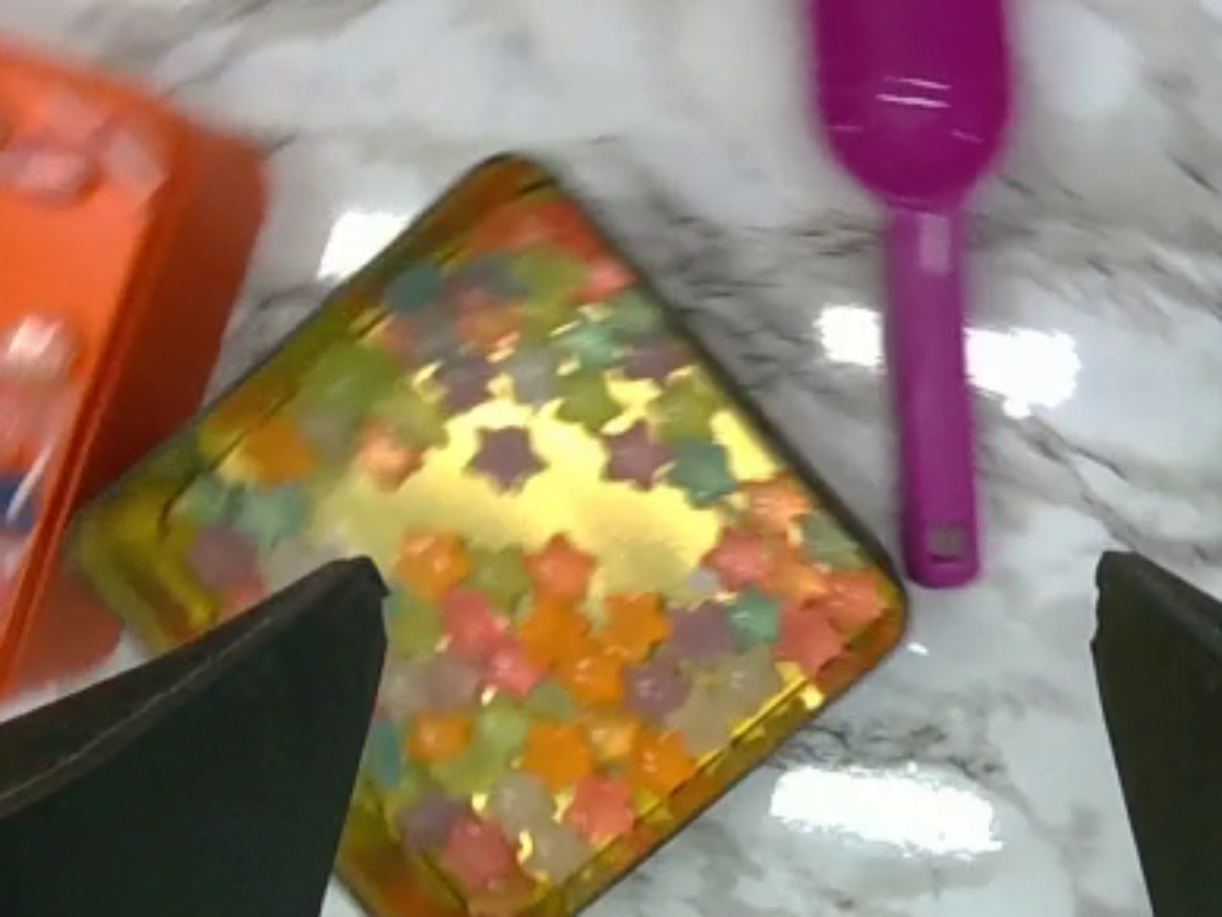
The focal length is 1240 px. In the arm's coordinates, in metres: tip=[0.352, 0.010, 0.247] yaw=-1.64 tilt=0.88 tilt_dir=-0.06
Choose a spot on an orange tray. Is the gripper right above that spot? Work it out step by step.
Orange tray: at (133, 266)
Spot straight below the gripper: (769, 498)
Offset right in the image ≈ -0.167 m
Offset up in the image ≈ 0.066 m
Image right, in the arm's axes = (cos(yaw), sin(yaw)) = (cos(-1.64), sin(-1.64)) = (-0.069, -0.998)
Image up, in the arm's axes = (-sin(yaw), cos(yaw)) = (0.998, -0.069)
Move = offset right × image right + offset up × image up = -0.167 × (-0.069, -0.998) + 0.066 × (0.998, -0.069) = (0.077, 0.162) m
Target = tip + move = (0.352, 0.010) + (0.077, 0.162) = (0.429, 0.172) m
Distance to move = √(0.077² + 0.162²) = 0.179 m
Lined up (within 0.02 m)? 0.179 ≥ 0.02, so no
